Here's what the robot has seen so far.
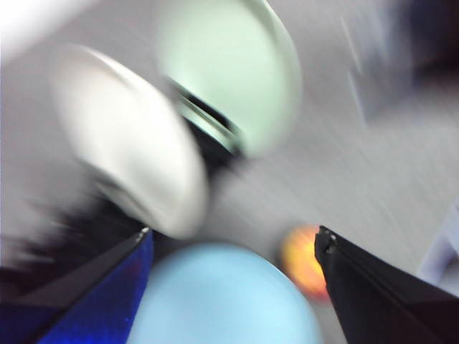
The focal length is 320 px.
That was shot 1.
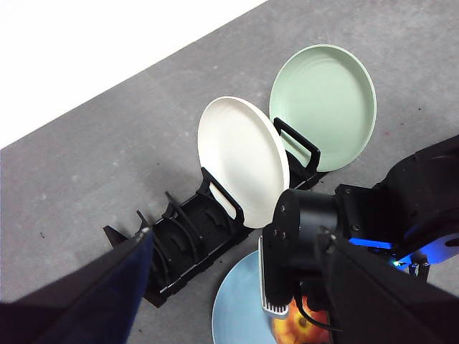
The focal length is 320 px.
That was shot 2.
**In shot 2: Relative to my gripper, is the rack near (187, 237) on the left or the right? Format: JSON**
{"result": "left"}

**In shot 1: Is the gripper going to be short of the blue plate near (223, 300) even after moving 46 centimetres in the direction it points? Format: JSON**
{"result": false}

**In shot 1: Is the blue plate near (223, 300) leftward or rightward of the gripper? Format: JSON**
{"result": "left"}

